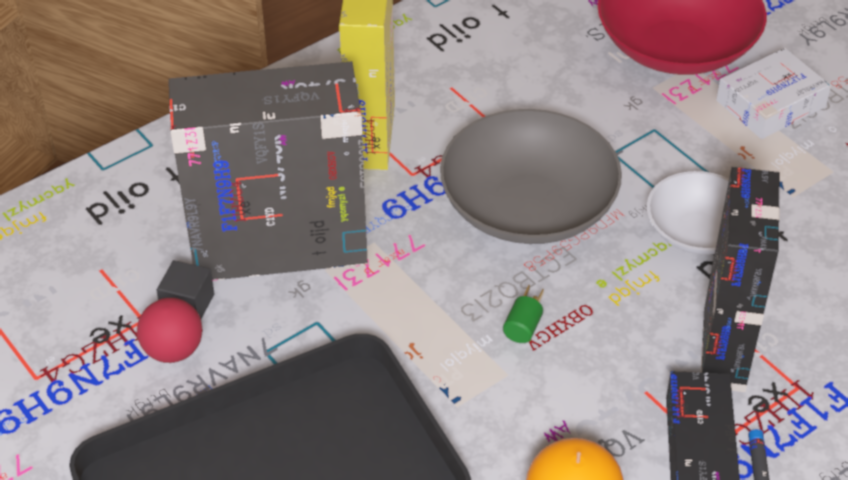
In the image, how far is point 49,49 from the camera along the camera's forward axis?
242.2 centimetres

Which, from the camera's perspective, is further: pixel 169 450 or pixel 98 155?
pixel 98 155

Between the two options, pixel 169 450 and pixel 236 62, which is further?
pixel 236 62

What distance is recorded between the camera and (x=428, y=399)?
4.357 feet

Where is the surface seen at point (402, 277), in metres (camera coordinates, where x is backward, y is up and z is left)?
(-1.420, -0.033, 0.019)

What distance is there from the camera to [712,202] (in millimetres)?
1470

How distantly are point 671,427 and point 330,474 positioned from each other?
27.5cm

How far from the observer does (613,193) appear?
1.444m

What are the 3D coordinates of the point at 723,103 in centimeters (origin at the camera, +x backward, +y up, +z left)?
(-156.6, 13.4, -29.3)

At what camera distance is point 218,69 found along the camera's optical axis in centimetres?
226.4

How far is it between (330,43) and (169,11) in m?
0.657

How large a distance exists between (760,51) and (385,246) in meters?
0.462

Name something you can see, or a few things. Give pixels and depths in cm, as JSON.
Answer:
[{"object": "charger", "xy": [523, 318], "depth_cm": 135.3}, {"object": "box", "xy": [773, 93], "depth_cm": 153.7}]

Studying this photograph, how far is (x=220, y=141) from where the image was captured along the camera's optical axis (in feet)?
4.250

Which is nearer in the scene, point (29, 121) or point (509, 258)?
point (509, 258)

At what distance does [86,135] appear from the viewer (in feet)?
8.306

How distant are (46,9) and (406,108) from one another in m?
0.979

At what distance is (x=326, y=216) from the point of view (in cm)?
137.7
